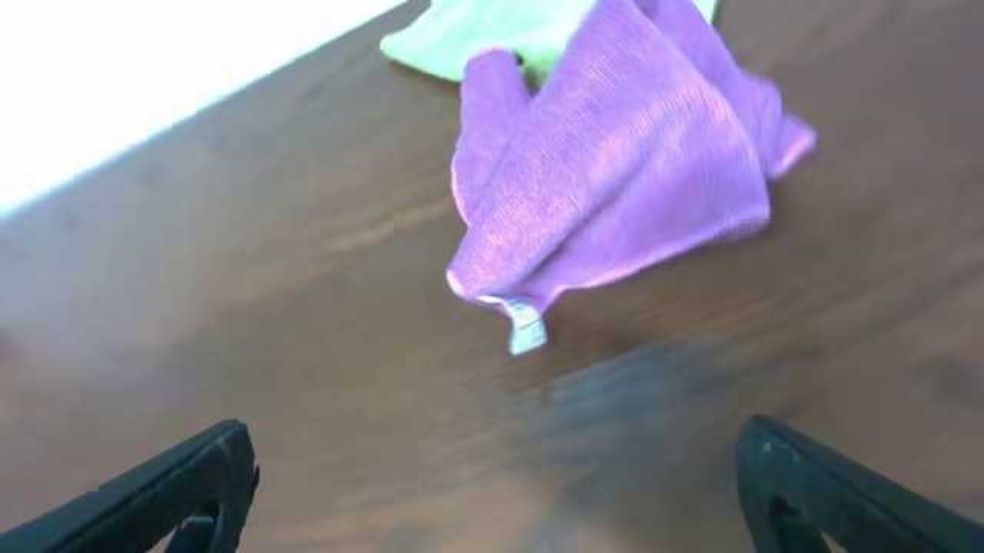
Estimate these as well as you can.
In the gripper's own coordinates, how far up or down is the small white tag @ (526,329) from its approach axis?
Move 0.049m down.
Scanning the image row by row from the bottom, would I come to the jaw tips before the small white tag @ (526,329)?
Yes.
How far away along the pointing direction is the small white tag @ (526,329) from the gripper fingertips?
That'd be 0.130m.
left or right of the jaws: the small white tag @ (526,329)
Right!
